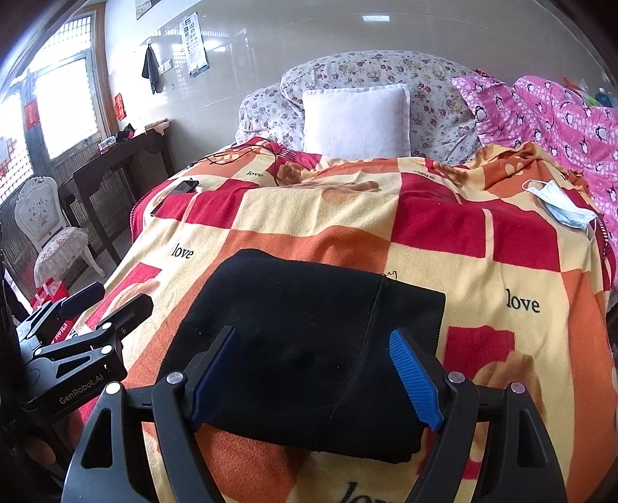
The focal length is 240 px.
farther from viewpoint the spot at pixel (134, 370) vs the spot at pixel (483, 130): The spot at pixel (483, 130).
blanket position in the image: (482, 309)
